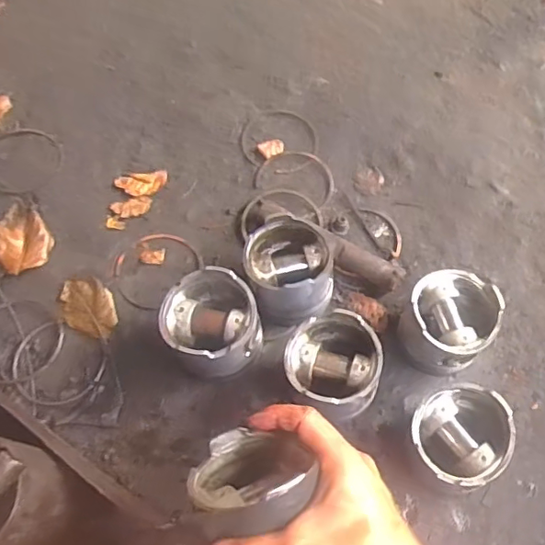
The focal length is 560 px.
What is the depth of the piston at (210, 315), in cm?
58.9
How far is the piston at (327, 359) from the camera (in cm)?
57.4
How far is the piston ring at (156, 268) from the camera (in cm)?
66.2
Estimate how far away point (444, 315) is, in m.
0.562
